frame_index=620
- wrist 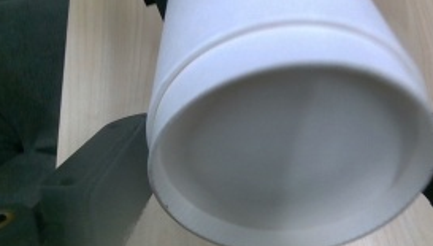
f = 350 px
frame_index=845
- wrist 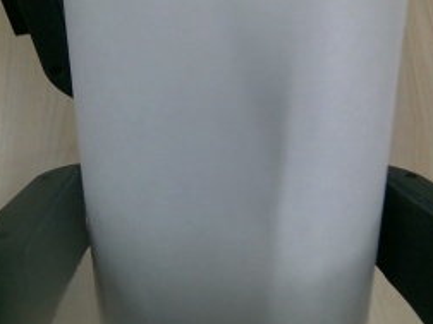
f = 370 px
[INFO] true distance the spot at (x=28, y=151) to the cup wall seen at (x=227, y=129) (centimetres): 17.9
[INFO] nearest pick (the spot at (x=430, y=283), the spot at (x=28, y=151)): spot at (x=430, y=283)
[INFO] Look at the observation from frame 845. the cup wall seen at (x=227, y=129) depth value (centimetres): 5.8
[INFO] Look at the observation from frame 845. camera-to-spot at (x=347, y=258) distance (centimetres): 7.2
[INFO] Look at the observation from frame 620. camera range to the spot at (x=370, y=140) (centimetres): 7.5
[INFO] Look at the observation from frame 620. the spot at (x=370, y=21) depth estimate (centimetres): 6.9
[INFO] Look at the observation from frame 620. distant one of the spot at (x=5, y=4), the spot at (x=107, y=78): spot at (x=5, y=4)
